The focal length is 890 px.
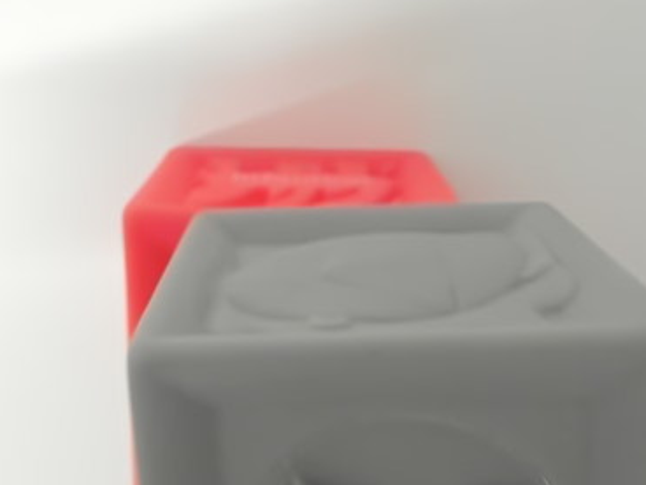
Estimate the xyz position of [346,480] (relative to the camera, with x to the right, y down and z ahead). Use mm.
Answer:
(2, 25, 93)

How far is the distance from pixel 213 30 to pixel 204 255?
0.083 m

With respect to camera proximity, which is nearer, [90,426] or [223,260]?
[223,260]

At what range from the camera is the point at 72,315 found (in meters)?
0.198

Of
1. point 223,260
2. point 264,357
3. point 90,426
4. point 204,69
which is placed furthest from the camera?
point 90,426

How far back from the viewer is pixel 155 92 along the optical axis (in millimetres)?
185

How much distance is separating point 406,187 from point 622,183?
57 millimetres

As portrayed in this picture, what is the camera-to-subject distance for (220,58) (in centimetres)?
18.4

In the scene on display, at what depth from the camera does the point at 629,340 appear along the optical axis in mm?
92

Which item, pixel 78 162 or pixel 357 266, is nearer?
pixel 357 266

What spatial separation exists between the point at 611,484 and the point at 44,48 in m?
0.140

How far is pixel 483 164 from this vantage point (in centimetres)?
19.1

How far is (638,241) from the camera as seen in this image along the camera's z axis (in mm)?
196

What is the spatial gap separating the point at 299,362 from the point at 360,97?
0.105 m

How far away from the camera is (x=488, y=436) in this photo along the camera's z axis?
92mm

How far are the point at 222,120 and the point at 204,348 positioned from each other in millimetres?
104

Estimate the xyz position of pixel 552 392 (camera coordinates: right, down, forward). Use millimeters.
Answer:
(24, 15, 92)

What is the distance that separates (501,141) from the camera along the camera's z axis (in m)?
0.190

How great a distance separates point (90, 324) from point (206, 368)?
116 millimetres

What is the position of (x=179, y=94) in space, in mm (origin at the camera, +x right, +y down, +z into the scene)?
(-30, -31, 186)

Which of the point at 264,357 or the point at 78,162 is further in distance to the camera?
the point at 78,162

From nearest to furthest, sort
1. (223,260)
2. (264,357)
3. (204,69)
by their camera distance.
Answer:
(264,357)
(223,260)
(204,69)

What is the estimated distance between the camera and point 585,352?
92 millimetres
